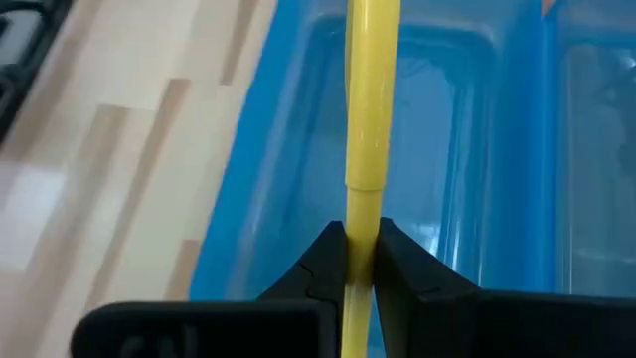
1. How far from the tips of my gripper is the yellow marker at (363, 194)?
3.0 centimeters.
